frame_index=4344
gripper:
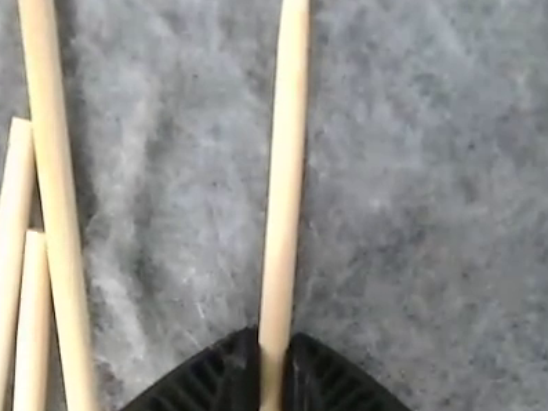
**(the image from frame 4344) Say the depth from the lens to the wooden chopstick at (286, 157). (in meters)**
0.114 metres

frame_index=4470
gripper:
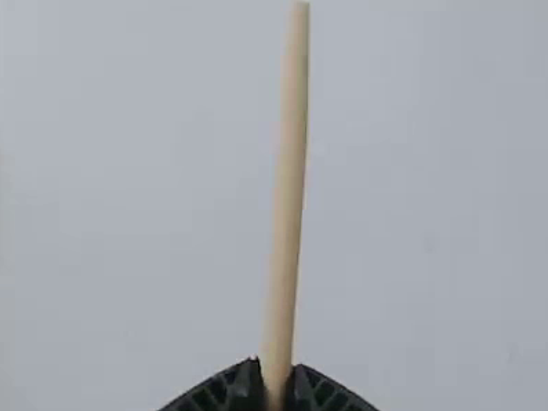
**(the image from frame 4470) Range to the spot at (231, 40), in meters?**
0.355 metres

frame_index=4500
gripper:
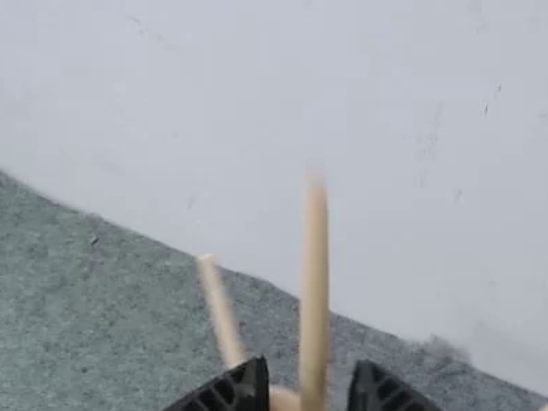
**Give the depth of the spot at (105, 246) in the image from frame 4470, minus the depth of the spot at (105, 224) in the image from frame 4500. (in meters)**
-0.089 metres

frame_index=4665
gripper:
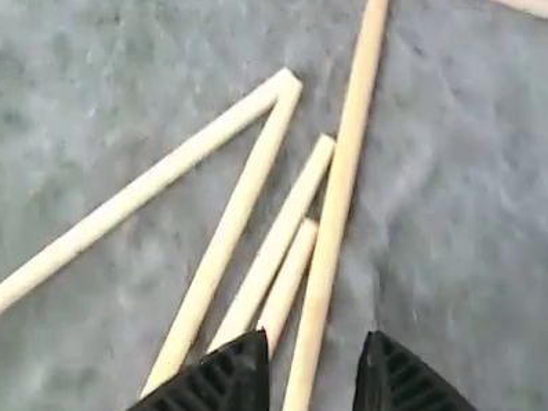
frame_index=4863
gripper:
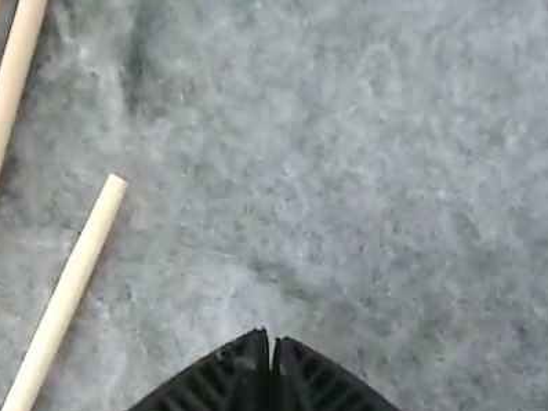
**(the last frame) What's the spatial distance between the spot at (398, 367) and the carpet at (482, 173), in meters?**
0.047 metres

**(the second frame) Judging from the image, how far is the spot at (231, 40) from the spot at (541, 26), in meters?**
0.162 metres

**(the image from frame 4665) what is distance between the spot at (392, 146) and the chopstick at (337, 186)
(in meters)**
0.017 metres

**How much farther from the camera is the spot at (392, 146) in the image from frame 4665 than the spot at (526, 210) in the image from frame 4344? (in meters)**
0.044 metres

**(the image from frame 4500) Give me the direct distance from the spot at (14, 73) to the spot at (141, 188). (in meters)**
0.124 metres

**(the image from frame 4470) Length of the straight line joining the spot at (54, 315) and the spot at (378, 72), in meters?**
0.296 metres

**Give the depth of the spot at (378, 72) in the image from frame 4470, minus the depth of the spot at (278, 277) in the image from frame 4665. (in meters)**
0.166 metres

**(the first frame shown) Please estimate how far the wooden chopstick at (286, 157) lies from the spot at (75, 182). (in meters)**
0.041 metres

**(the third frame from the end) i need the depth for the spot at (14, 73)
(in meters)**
0.494 metres

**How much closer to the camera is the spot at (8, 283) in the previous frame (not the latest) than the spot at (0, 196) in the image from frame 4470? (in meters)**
0.303 metres

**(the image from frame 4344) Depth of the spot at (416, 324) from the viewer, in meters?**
0.114 metres

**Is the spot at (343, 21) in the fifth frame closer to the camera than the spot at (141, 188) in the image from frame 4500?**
yep

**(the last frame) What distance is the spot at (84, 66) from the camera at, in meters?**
0.152 metres

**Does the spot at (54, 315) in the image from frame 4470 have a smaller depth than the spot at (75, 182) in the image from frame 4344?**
nope

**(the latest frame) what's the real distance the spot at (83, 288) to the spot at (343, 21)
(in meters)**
0.085 metres

